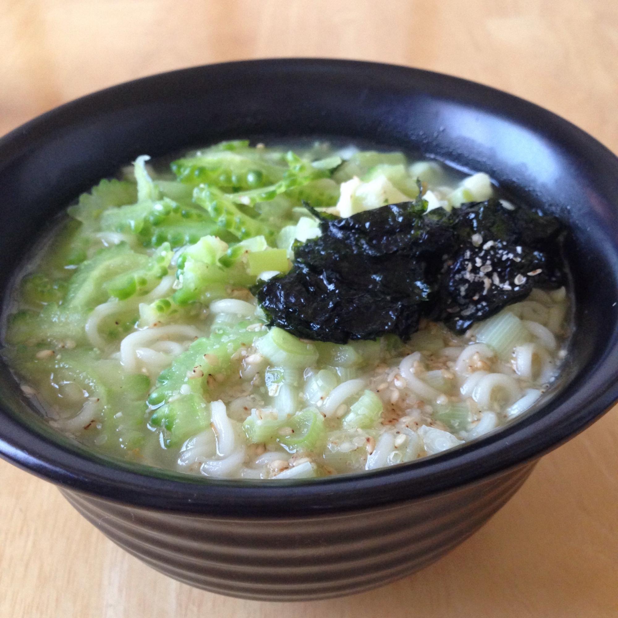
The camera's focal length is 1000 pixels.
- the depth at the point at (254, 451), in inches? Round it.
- 9 inches.
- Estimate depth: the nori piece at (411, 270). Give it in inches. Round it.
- It's about 10 inches away.
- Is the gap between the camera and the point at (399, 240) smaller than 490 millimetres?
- Yes.
